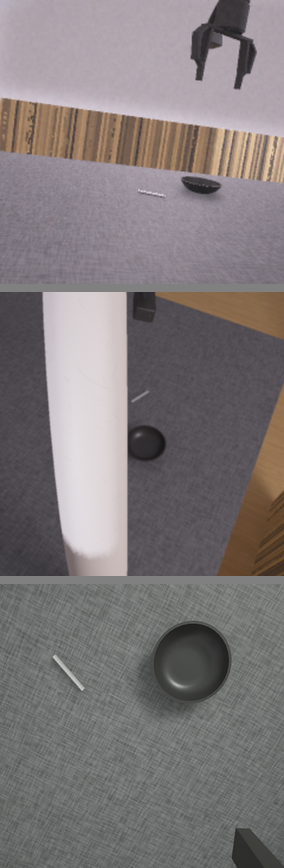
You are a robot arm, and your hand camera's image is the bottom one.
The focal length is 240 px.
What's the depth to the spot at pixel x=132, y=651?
295mm
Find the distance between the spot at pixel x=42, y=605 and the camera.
278mm
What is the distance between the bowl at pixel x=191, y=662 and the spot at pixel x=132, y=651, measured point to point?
74mm
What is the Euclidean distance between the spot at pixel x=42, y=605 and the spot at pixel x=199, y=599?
189mm
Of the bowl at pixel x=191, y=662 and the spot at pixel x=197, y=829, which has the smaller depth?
the bowl at pixel x=191, y=662
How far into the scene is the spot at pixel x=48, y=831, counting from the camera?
334mm
